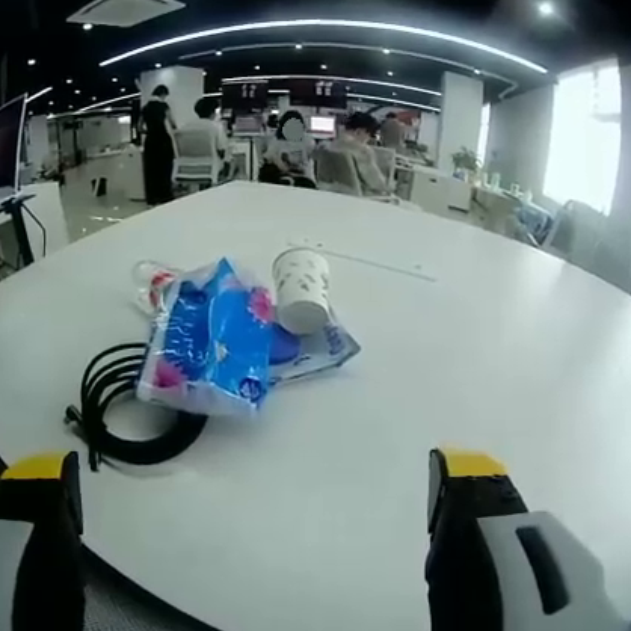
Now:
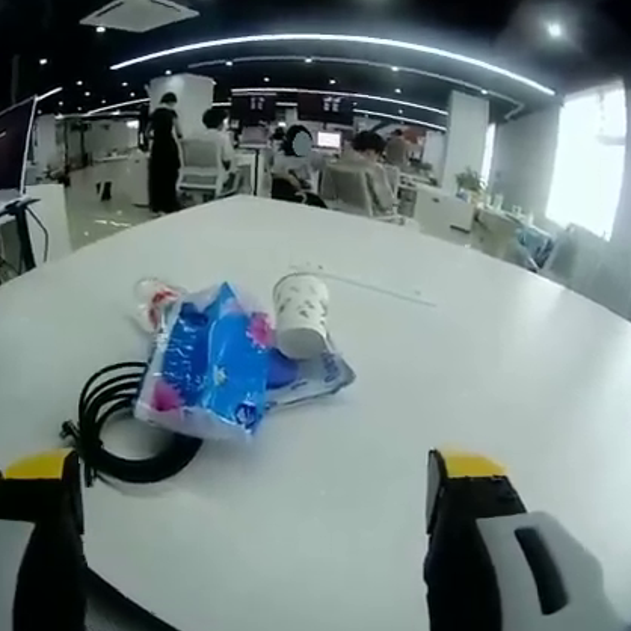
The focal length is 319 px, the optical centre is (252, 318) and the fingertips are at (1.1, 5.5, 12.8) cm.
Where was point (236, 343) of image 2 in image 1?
[237, 319]
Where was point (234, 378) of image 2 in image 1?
[236, 353]
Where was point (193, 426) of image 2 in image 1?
[197, 402]
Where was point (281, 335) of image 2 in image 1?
[282, 311]
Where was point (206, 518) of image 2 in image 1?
[212, 497]
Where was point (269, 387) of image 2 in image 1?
[272, 362]
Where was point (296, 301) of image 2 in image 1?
[296, 275]
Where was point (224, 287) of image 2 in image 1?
[222, 263]
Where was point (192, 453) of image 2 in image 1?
[197, 431]
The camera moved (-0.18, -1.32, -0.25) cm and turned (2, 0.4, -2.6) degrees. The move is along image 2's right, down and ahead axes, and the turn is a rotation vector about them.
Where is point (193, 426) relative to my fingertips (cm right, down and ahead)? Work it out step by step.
Match in image 1: (197, 402)
Lens distortion: too large to triangulate
Depth ≈ 22.9 cm
Right of the camera ≈ -4.4 cm
Down from the camera ≈ 8.2 cm
Offset = (right, down, depth) − fingertips = (-4.4, 8.2, 22.9) − (1.1, 5.5, 12.8) = (-5.5, 2.7, 10.1) cm
Between the fingers? no
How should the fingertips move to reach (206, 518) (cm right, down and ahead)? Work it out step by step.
Match in image 1: (212, 497)
Lens distortion: too large to triangulate
Depth ≈ 20.1 cm
Right of the camera ≈ -3.4 cm
Down from the camera ≈ 14.8 cm
Offset = (right, down, depth) − fingertips = (-3.4, 14.8, 20.1) − (1.1, 5.5, 12.8) = (-4.5, 9.3, 7.3) cm
Between the fingers? no
